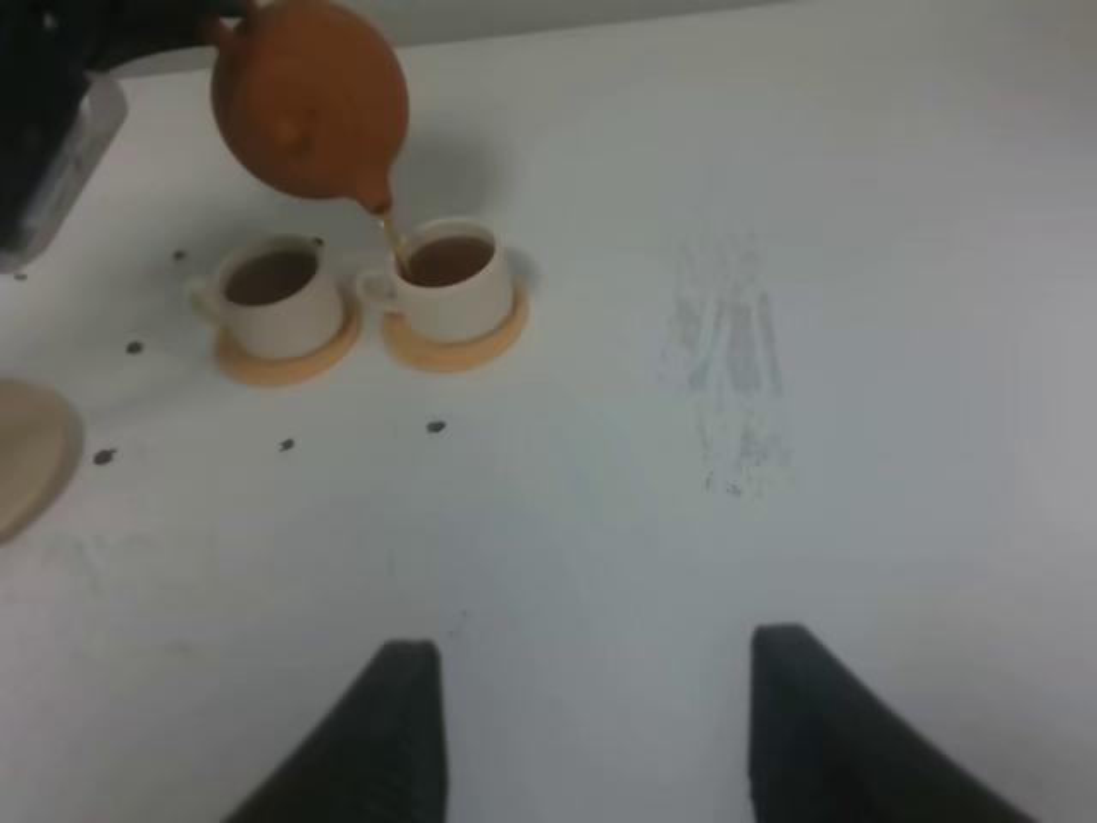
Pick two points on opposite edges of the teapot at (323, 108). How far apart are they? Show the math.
Actual size ≈ 7.8 cm
Endpoints: (213, 108), (408, 108)
Size in the image = 408 − 213 = 195 px
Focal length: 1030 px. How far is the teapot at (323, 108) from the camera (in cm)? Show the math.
Depth = focal length × actual size / size in the image = 1030 × 7.8 / 195 = 41.2 cm
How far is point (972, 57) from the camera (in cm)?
60.9
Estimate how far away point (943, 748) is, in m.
0.350
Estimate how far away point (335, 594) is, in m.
0.425
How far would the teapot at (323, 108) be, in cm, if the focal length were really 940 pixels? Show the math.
Depth = focal length × actual size / size in the image = 940 × 7.8 / 195 = 37.6 cm
